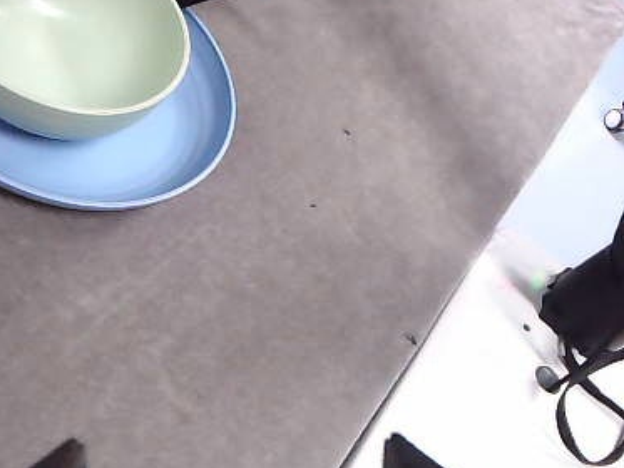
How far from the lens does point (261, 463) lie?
0.385 m

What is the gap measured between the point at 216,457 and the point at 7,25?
0.923 feet

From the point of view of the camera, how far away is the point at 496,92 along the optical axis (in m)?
0.683

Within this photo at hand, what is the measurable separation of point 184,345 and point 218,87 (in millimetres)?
176

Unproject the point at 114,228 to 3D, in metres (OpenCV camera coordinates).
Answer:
(-0.110, -0.004, 0.417)

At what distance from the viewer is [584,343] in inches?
20.49

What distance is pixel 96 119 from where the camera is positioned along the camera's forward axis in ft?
1.268

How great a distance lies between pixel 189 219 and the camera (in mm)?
446

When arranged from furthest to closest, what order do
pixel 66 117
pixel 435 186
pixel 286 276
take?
pixel 435 186 > pixel 286 276 > pixel 66 117

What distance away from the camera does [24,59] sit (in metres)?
0.442

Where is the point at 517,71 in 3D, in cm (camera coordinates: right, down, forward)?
(18.4, -14.6, 72.0)

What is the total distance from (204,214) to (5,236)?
0.393ft

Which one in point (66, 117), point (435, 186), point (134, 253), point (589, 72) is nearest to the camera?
point (66, 117)

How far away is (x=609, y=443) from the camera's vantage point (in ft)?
1.701

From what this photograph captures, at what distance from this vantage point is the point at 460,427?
0.464 m

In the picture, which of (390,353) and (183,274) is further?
(390,353)

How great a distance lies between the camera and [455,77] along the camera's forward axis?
0.665 m

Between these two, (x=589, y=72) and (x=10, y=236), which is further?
(x=589, y=72)

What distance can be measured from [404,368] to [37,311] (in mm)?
222

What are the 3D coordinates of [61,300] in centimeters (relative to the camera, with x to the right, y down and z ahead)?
(-12.8, 3.4, 37.6)

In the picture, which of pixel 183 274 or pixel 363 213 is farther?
pixel 363 213

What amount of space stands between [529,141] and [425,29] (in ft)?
0.428
